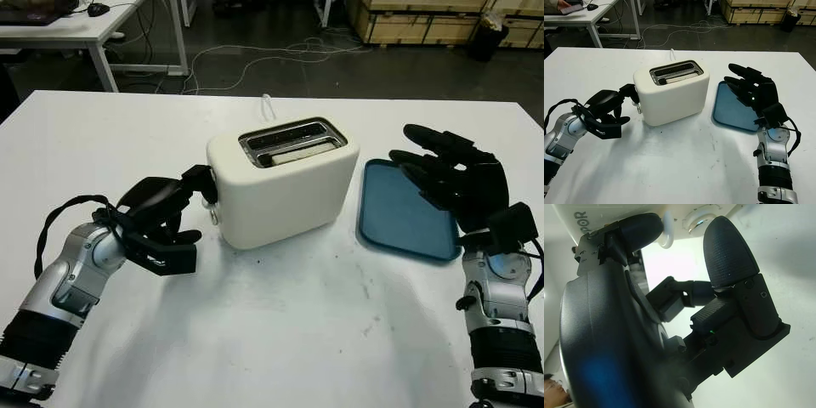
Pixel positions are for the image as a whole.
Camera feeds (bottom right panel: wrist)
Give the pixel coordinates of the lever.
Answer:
[666,233]

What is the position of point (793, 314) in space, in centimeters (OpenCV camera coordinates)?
(11.2, 0.9, 14.9)

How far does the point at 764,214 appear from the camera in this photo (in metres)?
0.144

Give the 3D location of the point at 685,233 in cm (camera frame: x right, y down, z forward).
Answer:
(0.7, -8.7, 16.7)

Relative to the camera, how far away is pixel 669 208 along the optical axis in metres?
0.121

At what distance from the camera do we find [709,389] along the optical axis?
35.6 centimetres

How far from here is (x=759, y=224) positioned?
15.1 cm

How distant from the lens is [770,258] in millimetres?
152

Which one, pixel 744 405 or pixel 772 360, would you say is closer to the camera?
pixel 772 360

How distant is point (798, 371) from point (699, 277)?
0.179 metres

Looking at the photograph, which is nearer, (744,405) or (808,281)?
(808,281)

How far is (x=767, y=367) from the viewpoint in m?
0.194

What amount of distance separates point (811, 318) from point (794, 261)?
5.4cm

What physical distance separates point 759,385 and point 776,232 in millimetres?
200

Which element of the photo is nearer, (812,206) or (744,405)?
(812,206)

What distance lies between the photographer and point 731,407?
298mm

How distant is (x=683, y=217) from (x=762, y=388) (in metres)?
0.243

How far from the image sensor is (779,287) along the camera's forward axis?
0.153 metres
